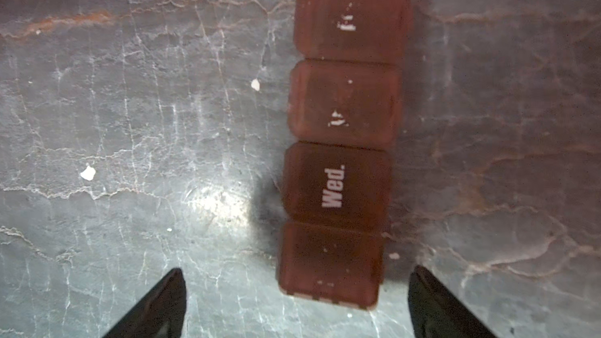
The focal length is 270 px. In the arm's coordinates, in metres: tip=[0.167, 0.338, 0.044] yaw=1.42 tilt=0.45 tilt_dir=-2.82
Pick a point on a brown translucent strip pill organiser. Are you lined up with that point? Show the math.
Brown translucent strip pill organiser: pixel (353, 8)
Going straight down, the gripper lands at: (297, 268)
Gap right in the picture ≈ 0.020 m
Gap up in the picture ≈ 0.090 m
Picture right, in the arm's axes = (cos(yaw), sin(yaw)) = (cos(1.42), sin(1.42)) = (0.150, 0.989)
Picture up, in the arm's axes = (-sin(yaw), cos(yaw)) = (-0.989, 0.150)
Move = gap right × picture right + gap up × picture up = 0.020 × (0.150, 0.989) + 0.090 × (-0.989, 0.150) = (-0.086, 0.033) m
Target = tip + move = (0.167, 0.338) + (-0.086, 0.033) = (0.081, 0.371) m
Length of the move = √((-0.086)² + 0.033²) = 0.092 m
Lined up (within 0.02 m)? 0.092 ≥ 0.02, so no
